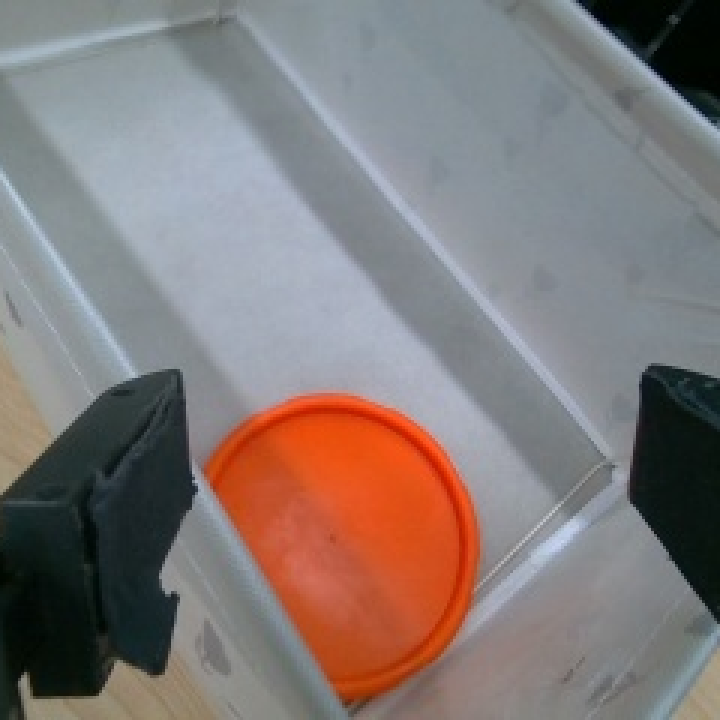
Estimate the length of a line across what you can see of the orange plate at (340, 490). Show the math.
Actual span ≈ 15.0 cm
Edges: (288, 403), (438, 652)
Span in the image = √((438 - 288)² + (652 - 403)²) = 291 px
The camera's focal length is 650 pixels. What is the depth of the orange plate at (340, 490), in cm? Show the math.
Depth = focal length × actual span / span in the image = 650 × 15.0 / 291 = 33.5 cm
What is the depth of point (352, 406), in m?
0.371
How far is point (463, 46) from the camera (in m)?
0.370
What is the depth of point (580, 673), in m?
0.203
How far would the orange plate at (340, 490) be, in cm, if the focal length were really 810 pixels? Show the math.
Depth = focal length × actual span / span in the image = 810 × 15.0 / 291 = 41.8 cm
